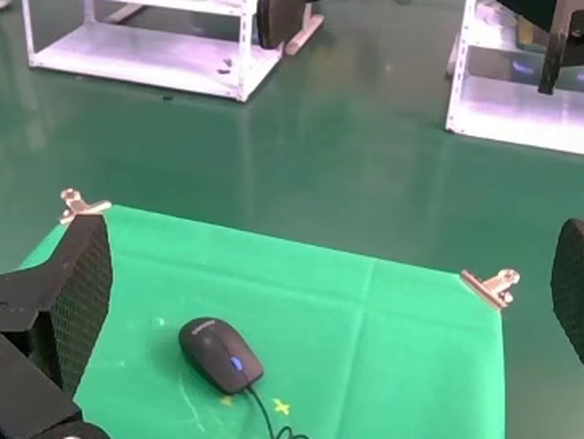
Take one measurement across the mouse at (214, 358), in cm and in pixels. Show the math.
Actual span ≈ 5.8 cm
Edge pixels: (200, 373), (239, 334)
Span in the image = sqrt((239 - 200)^2 + (373 - 334)^2) = 55 px
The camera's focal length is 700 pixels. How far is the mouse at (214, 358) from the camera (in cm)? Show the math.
Depth = focal length * actual span / span in the image = 700 * 5.8 / 55 = 73.8 cm
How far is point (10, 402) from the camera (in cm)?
9.5
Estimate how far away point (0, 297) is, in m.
0.122
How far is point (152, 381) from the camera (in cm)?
75.6
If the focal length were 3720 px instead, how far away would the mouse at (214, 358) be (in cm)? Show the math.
Depth = focal length * actual span / span in the image = 3720 * 5.8 / 55 = 392.3 cm
